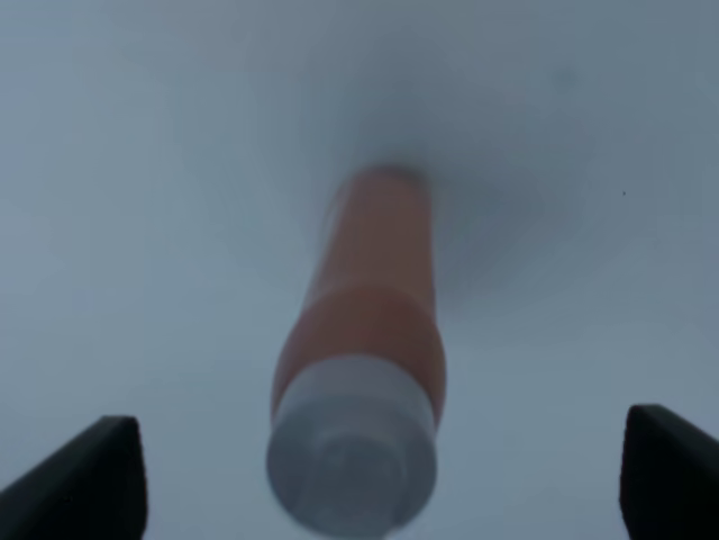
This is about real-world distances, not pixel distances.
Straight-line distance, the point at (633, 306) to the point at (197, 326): 0.15 meters.
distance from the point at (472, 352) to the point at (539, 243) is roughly 0.04 meters
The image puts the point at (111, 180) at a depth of 0.22 meters.
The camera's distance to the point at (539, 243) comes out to 0.23 meters.
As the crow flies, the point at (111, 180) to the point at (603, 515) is 0.21 meters.
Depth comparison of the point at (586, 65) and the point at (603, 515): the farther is the point at (603, 515).
